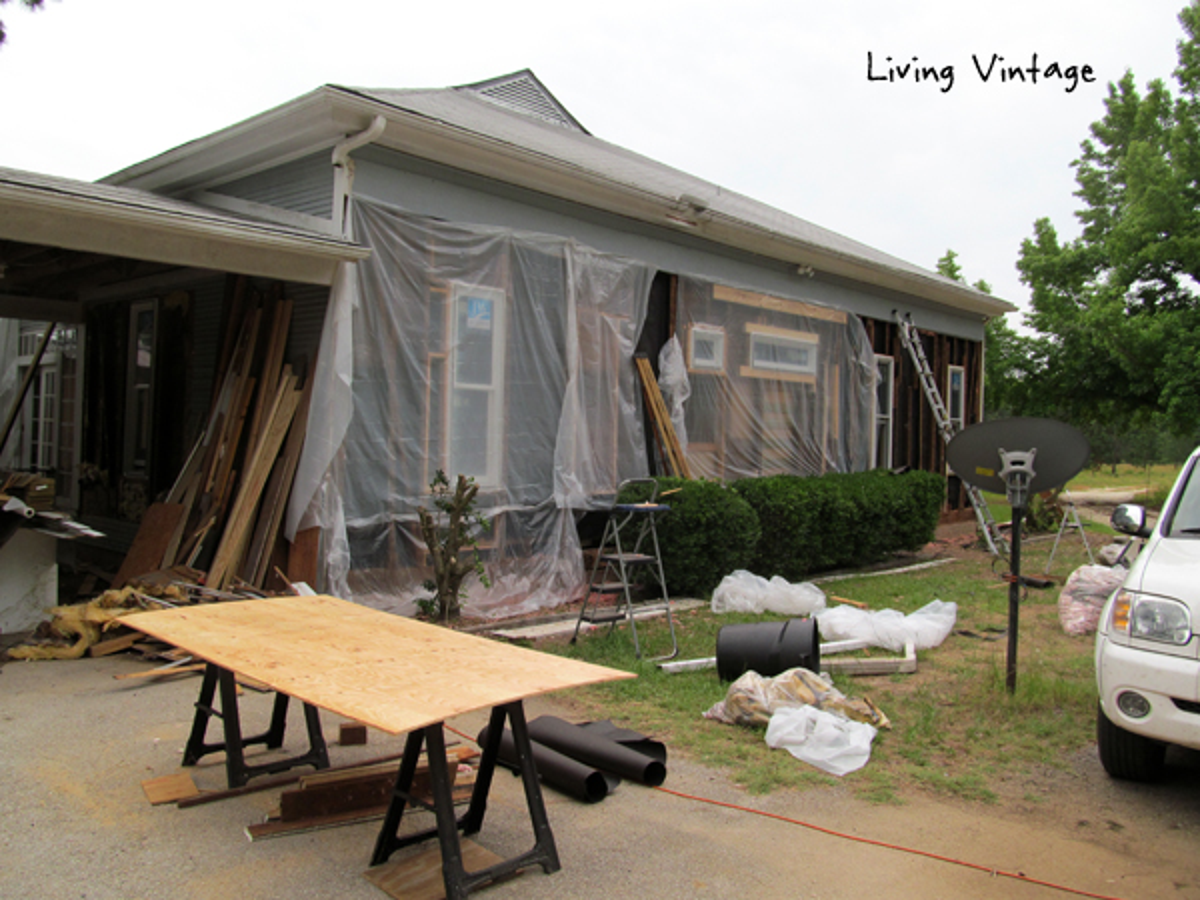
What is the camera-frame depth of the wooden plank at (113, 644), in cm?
615.2
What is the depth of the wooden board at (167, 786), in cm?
392.4
